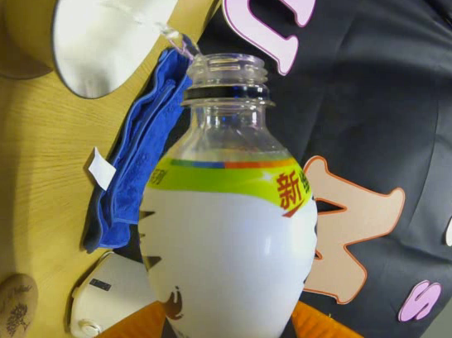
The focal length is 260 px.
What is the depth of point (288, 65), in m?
0.549
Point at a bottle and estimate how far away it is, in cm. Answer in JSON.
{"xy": [229, 204], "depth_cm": 6.9}
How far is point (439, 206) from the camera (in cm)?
63.0
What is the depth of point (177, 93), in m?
0.391
